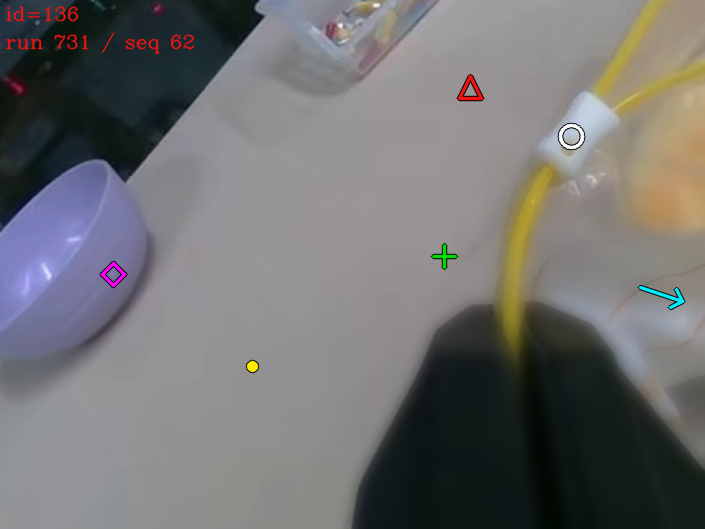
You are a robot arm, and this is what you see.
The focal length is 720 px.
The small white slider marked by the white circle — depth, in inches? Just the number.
4.0
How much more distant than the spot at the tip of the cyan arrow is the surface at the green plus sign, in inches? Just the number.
5.9
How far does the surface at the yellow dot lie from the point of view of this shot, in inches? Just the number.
12.8
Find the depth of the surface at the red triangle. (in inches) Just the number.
13.6
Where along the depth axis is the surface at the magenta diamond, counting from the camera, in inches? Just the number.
16.4
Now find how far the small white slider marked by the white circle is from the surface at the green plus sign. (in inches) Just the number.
7.3
